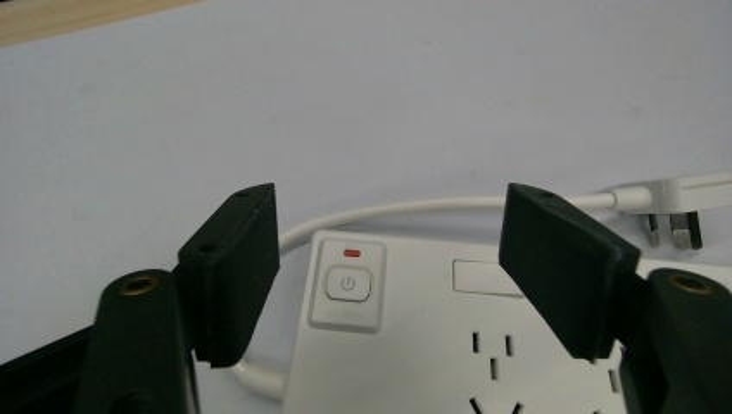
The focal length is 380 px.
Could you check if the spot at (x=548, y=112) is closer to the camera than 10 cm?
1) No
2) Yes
1

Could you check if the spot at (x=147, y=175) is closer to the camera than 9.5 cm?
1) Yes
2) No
2

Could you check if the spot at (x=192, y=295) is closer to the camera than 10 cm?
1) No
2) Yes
2

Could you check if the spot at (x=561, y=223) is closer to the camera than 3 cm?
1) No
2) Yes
1

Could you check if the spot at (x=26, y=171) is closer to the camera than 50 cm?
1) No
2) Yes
2

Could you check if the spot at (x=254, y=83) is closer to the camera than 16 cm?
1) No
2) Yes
1

